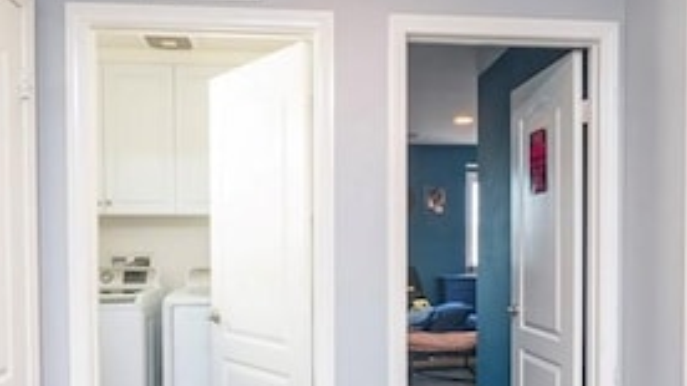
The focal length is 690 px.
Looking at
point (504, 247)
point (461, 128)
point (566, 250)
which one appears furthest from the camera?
point (461, 128)

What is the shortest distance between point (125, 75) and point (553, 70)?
2.45 meters

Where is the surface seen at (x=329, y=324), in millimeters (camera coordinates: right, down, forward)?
(-46, 496, 2537)

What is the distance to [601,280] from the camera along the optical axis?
2.64 m

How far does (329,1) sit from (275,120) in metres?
0.52

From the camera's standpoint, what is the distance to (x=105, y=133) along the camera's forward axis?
416 cm

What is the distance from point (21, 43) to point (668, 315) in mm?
2348

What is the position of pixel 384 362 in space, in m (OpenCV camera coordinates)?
(0.16, 0.64, 2.55)

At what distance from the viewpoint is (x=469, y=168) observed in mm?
8547

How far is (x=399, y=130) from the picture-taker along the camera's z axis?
8.62ft

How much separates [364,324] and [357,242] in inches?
12.2

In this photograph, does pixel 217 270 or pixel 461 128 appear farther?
pixel 461 128

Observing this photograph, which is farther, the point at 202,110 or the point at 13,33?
the point at 202,110

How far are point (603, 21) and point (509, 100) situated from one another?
4.20 feet

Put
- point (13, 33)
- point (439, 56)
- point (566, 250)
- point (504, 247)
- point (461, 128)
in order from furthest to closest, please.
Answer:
point (461, 128), point (439, 56), point (504, 247), point (566, 250), point (13, 33)

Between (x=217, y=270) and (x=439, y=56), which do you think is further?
(x=439, y=56)

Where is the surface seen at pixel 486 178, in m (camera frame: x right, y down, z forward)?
(0.91, -0.08, 4.39)

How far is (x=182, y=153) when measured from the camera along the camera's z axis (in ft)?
13.7

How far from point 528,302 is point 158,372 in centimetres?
216

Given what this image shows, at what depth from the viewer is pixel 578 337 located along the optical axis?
2.72 metres

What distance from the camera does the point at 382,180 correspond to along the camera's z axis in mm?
2609

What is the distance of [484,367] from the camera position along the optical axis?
4.42 m

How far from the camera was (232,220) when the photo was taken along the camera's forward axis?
10.2ft
